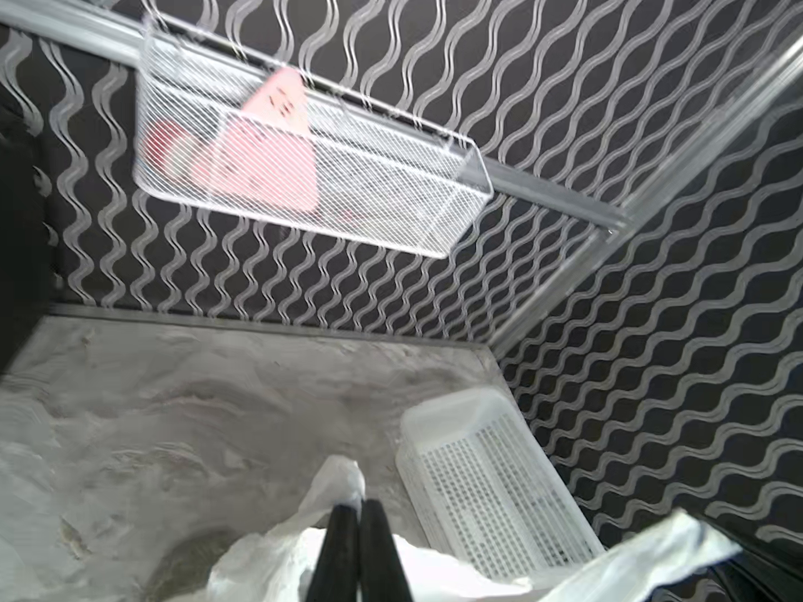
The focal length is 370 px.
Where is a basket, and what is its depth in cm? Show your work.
Position in the image: (345, 169)
Edge pixels: (137, 95), (465, 230)
Apparent size = sqrt((465 - 137)^2 + (230 - 95)^2) = 355 px
Real size: about 37.2 cm
Depth = focal length * real size / apparent size = 370 * 37.2 / 355 = 38.8 cm
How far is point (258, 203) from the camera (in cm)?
38.9
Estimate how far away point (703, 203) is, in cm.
64.2
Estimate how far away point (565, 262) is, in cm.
81.8
